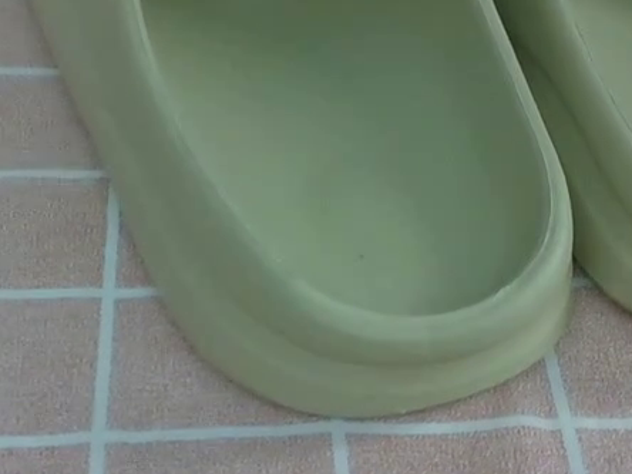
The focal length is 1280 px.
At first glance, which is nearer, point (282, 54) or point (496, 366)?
point (496, 366)

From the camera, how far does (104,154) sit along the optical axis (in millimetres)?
287

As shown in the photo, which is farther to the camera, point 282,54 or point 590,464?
point 282,54

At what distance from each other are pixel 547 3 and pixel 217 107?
8.3 centimetres

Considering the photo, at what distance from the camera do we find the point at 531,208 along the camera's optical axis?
279mm

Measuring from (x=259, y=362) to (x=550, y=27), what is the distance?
9.9 centimetres

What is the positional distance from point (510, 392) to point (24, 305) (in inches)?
4.26

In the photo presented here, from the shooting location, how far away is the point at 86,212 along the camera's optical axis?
0.306 m

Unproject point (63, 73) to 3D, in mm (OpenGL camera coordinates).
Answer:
(-60, 39, -308)

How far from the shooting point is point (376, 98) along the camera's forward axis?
1.022ft

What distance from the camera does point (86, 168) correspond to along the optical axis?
31.6cm

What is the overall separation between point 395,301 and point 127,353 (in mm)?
59

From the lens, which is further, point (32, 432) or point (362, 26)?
point (362, 26)

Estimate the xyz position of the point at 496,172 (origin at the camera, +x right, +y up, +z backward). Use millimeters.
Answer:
(40, 14, -289)

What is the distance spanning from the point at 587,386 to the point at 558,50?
7.4 centimetres

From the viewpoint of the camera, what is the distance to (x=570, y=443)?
26.6 centimetres

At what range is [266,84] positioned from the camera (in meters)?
0.321

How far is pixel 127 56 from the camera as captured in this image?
10.24 inches

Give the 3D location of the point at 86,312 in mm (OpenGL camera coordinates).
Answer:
(-51, -17, -284)

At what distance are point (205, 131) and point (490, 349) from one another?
9.0 cm

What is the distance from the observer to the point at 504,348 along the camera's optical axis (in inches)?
10.41
